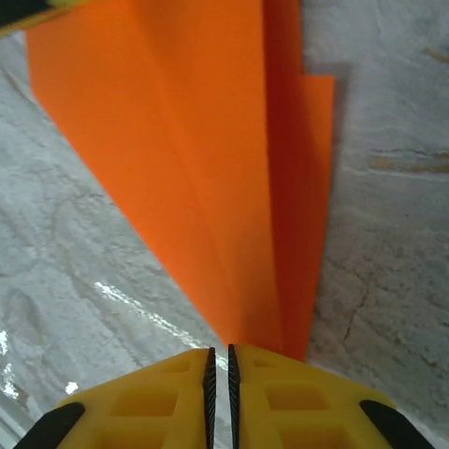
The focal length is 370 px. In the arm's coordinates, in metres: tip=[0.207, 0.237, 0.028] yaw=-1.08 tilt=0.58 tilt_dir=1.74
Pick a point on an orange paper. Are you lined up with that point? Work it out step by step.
Orange paper: at (184, 102)
Spot straight below the gripper: (249, 335)
Offset right in the image ≈ -0.017 m
Offset up in the image ≈ 0.065 m
Image right, in the arm's axes = (cos(yaw), sin(yaw)) = (cos(-1.08), sin(-1.08)) = (0.471, -0.882)
Image up, in the arm's axes = (-sin(yaw), cos(yaw)) = (0.882, 0.471)
Move = offset right × image right + offset up × image up = -0.017 × (0.471, -0.882) + 0.065 × (0.882, 0.471) = (0.049, 0.046) m
Goal = tip + move = (0.207, 0.237) + (0.049, 0.046) = (0.256, 0.283) m
Length of the move = √(0.049² + 0.046²) = 0.067 m
Lined up (within 0.02 m)? 0.067 ≥ 0.02, so no
